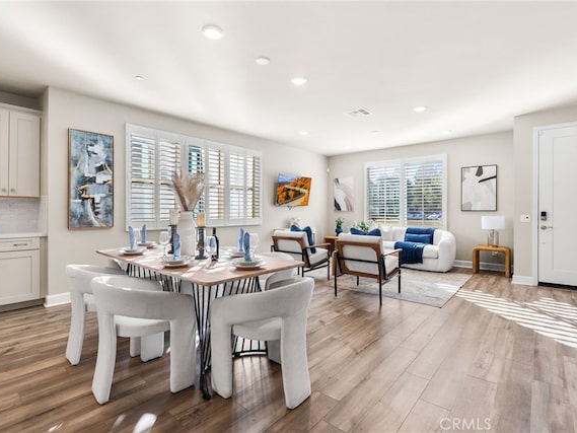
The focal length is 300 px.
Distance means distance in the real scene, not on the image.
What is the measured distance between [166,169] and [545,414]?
490cm

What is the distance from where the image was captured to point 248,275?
1924 mm

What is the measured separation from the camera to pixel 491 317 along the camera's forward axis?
344 centimetres

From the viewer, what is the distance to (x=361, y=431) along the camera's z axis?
162cm

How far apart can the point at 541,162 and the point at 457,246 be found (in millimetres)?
2427

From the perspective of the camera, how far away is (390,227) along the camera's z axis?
7100 mm

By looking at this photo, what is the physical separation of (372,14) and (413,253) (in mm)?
4761

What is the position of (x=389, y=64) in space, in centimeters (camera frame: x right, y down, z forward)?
(106, -160, 320)

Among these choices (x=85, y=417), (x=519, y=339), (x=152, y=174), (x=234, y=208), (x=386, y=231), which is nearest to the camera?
(x=85, y=417)

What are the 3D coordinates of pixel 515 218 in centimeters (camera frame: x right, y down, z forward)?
(369, 3, 504)

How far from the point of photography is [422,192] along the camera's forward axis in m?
7.10

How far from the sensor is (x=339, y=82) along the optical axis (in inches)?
143

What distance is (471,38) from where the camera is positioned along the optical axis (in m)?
2.72

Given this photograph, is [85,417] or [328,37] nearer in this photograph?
[85,417]

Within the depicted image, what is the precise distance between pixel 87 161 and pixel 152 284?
8.36 feet

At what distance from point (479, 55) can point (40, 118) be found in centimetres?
516

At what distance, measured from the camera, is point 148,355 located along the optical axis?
2330 mm

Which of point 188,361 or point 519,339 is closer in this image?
point 188,361

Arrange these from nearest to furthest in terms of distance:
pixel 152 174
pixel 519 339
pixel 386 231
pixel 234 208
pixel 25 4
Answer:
pixel 25 4, pixel 519 339, pixel 152 174, pixel 234 208, pixel 386 231

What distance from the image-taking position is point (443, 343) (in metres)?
2.77

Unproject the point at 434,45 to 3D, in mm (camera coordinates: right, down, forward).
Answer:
(1341, -1580, 2825)

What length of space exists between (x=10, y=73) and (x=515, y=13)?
16.3 feet

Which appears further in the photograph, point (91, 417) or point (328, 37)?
point (328, 37)
